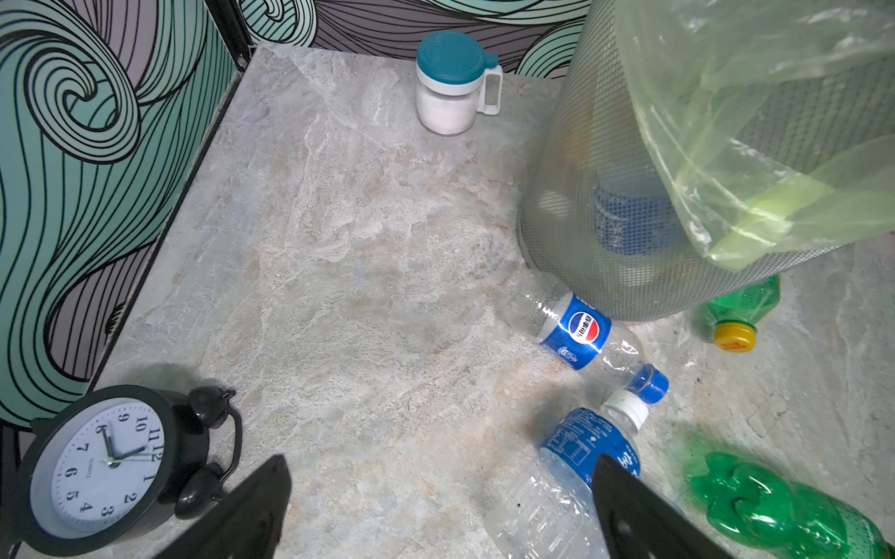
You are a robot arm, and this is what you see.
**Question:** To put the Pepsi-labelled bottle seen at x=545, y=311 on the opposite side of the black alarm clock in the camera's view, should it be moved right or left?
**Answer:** left

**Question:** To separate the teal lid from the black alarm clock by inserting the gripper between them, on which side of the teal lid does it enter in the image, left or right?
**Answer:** left

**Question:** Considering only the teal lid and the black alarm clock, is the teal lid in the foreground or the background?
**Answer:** the background

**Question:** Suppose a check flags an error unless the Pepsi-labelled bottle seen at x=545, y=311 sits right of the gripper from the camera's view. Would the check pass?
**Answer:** yes

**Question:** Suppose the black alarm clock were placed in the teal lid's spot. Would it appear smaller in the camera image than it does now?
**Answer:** yes

